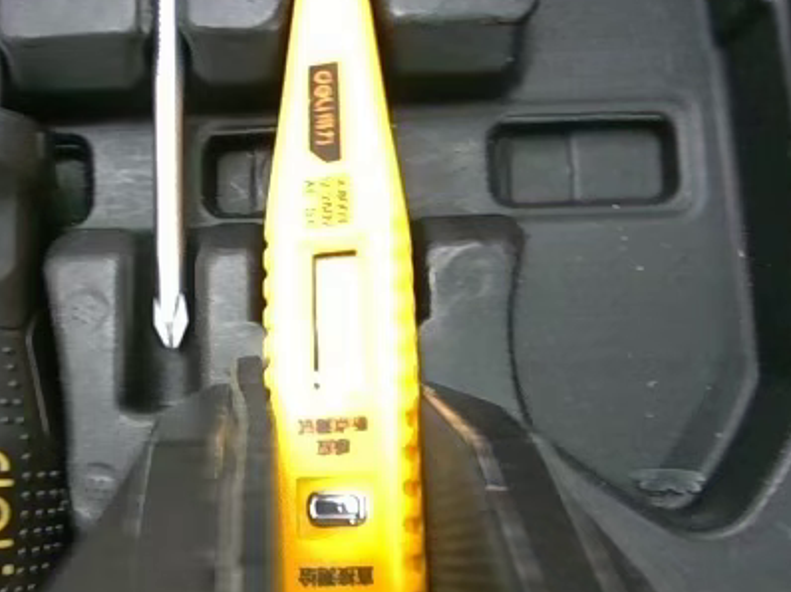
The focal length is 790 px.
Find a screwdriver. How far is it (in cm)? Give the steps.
Pixel: (342, 370)
Edges: (268, 308), (415, 305)
Size in pixels = √((415 - 268)² + (308 - 305)²) = 147 px
True size ≈ 1.8 cm
Distance = focal length · true size / size in pixels = 790 · 1.8 / 147 = 9.7 cm
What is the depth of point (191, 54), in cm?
11.6
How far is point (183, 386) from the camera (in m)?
0.12
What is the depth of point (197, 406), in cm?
8.8
